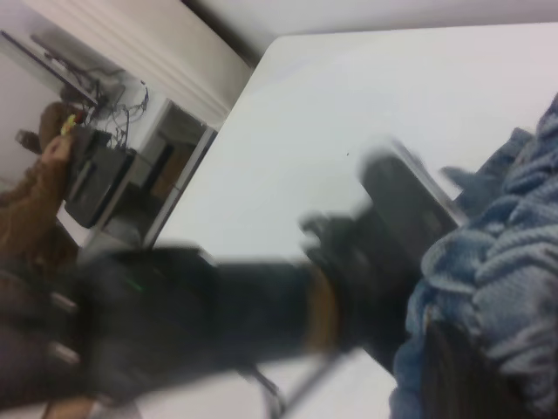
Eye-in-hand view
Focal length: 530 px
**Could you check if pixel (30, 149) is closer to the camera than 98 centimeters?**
No

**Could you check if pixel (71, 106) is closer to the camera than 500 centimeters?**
Yes

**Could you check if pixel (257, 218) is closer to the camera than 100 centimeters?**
Yes

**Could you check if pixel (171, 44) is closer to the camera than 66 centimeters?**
No

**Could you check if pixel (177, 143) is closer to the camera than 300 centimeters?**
Yes

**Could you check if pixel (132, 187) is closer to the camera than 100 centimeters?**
No

